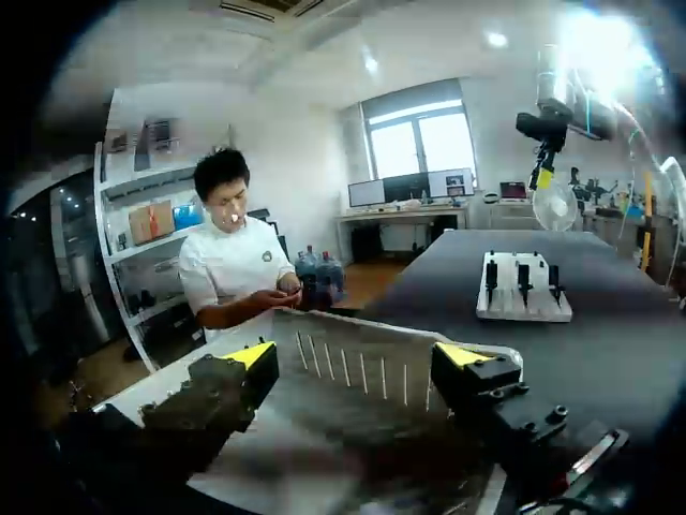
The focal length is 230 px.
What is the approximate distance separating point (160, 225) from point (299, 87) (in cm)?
237.9

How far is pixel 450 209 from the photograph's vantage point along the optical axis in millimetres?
2139

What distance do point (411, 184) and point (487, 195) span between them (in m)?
0.990

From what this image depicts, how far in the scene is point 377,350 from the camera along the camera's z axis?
0.554ft

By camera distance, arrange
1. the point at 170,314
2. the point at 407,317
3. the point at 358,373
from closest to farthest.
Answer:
the point at 358,373 → the point at 407,317 → the point at 170,314

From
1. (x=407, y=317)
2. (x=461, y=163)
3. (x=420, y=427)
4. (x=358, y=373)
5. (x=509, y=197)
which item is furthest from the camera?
(x=461, y=163)

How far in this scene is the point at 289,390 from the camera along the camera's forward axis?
0.205 m

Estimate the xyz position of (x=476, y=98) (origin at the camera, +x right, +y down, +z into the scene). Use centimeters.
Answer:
(164.1, -218.7, 207.3)

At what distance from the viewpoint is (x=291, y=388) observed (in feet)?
0.680

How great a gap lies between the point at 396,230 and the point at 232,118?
265.5 centimetres

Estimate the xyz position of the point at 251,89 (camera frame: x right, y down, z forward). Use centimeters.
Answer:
(-119.8, -203.2, 187.1)

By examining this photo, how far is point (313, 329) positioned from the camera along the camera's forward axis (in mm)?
206

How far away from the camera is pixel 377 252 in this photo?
11.442 ft

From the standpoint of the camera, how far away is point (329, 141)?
2954 millimetres

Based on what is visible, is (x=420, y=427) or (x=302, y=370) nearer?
(x=420, y=427)

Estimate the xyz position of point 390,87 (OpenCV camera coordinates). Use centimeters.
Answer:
(53.1, -247.9, 246.3)

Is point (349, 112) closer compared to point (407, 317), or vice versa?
point (407, 317)

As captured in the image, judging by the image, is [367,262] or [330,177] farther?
[367,262]

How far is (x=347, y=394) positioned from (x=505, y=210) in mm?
2621

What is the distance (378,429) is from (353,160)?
3662 millimetres

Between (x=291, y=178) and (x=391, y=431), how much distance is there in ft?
8.975

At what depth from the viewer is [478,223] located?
250.8cm

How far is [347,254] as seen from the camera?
3.376 meters
